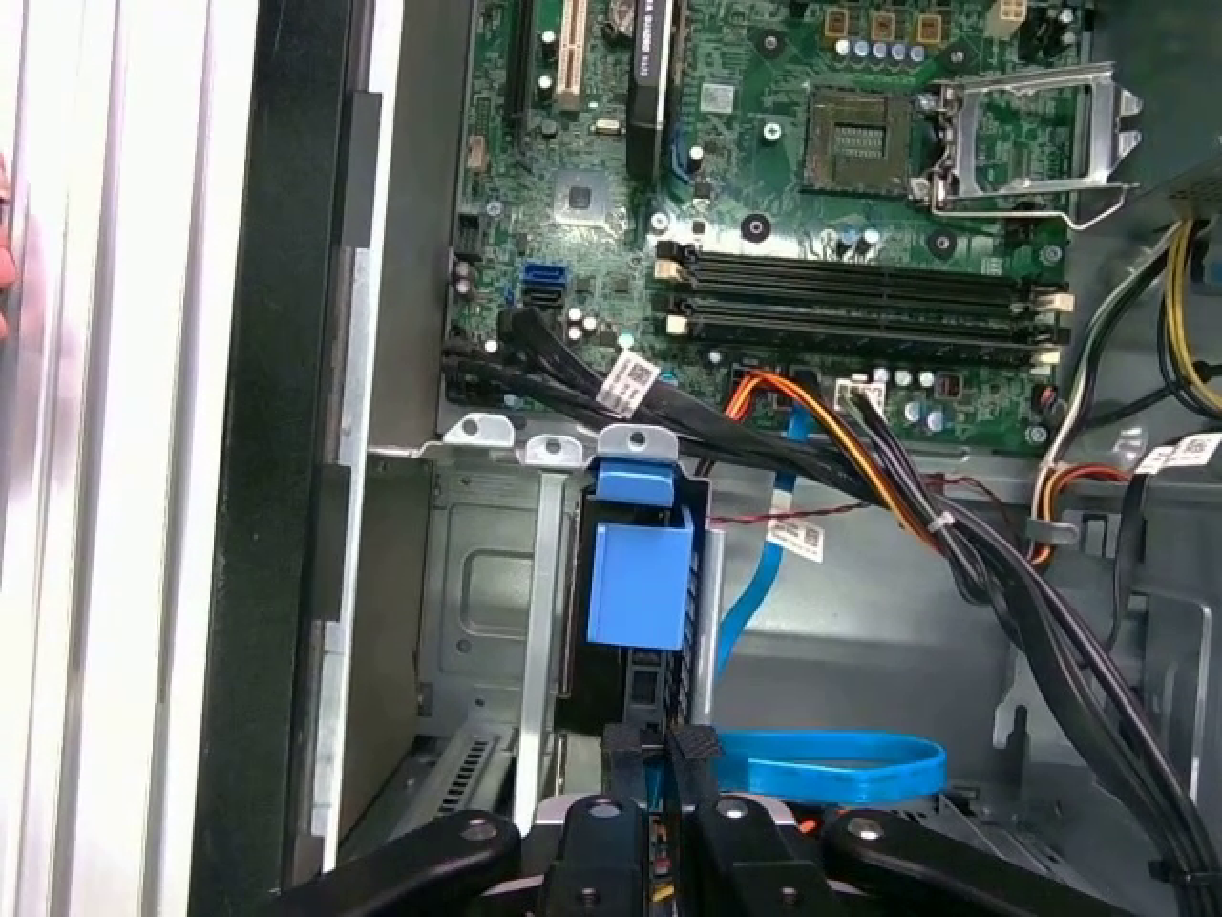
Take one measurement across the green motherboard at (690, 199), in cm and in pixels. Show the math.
Real size ~ 24.5 cm
Endpoints: (461, 179), (1065, 232)
Size in the image = sqrt((1065 - 461)**2 + (232 - 179)**2) = 606 px
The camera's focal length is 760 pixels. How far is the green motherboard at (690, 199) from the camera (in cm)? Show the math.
Depth = focal length * real size / size in the image = 760 * 24.5 / 606 = 30.7 cm
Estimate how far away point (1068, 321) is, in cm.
31.0
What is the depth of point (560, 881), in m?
0.093
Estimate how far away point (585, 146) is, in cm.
30.7
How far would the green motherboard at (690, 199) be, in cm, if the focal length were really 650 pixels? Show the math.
Depth = focal length * real size / size in the image = 650 * 24.5 / 606 = 26.3 cm
